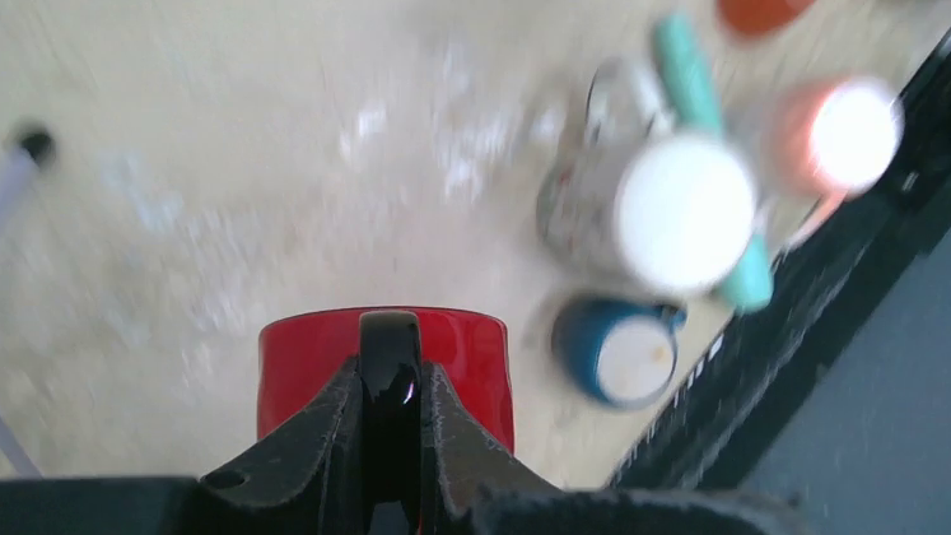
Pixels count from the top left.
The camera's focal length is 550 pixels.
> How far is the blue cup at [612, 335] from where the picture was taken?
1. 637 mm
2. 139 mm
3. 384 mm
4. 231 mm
3
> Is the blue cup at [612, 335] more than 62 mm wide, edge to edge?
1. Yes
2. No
1
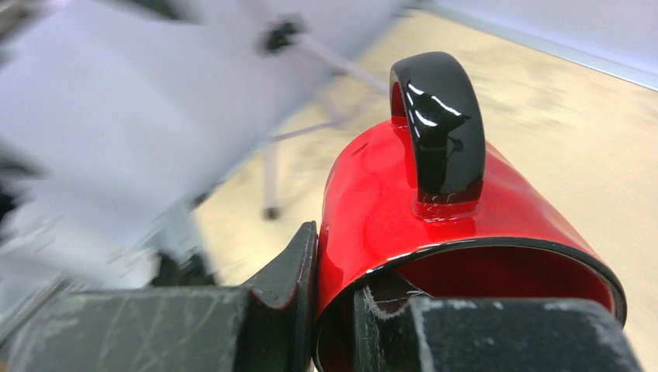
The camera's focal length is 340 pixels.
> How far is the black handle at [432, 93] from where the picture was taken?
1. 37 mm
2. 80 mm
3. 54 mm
2
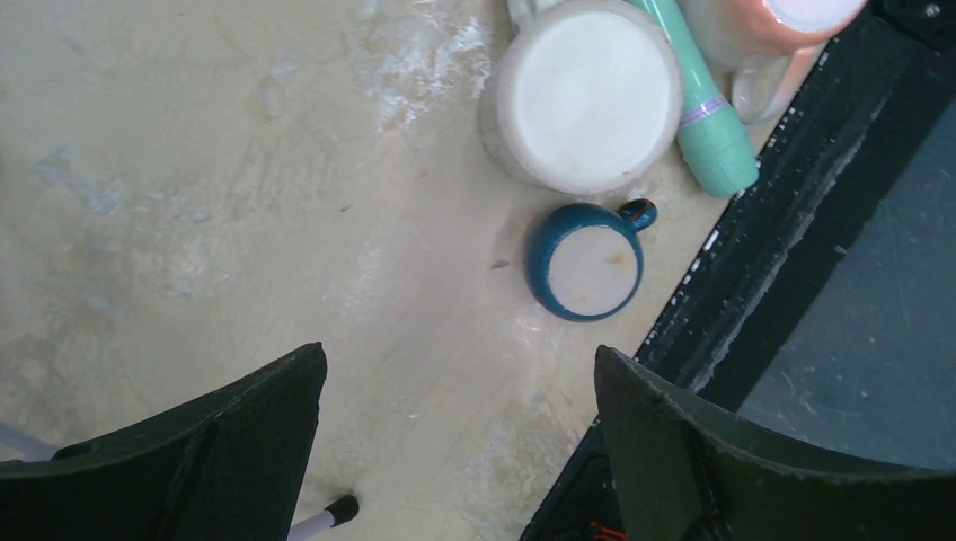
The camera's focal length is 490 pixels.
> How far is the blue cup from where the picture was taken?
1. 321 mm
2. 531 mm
1
